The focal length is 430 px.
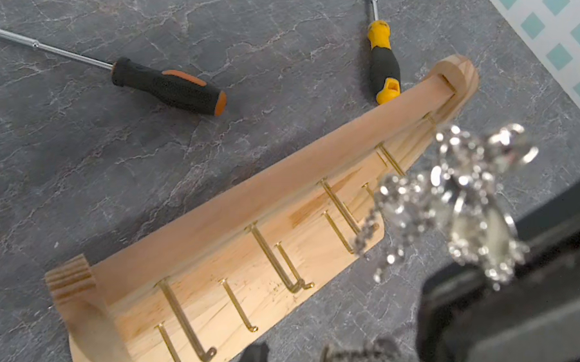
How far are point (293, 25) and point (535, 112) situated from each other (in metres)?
0.33

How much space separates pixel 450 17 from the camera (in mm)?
568

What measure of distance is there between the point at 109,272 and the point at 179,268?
0.078ft

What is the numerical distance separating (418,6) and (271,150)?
311 mm

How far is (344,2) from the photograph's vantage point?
0.52 m

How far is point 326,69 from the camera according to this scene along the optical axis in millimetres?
470

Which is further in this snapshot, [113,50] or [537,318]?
[113,50]

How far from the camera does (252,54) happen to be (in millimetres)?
450

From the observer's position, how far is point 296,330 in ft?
1.14

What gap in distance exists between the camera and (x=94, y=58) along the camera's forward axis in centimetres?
39.8

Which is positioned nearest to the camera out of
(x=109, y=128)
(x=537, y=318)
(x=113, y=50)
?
(x=537, y=318)

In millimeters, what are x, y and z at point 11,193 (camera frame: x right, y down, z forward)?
(-204, 6, 336)

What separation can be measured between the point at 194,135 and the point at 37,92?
13.1 cm

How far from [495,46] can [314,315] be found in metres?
0.44

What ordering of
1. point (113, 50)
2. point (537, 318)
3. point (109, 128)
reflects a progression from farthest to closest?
point (113, 50)
point (109, 128)
point (537, 318)

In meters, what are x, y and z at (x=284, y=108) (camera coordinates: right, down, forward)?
(-0.003, -0.070, 0.432)

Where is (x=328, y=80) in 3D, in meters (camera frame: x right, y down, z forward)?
(0.044, -0.106, 0.464)

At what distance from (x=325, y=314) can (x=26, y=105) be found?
292 mm

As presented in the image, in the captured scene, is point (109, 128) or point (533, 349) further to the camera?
point (109, 128)

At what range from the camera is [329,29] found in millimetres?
495

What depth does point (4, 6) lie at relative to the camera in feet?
1.29

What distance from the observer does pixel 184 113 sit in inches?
15.74
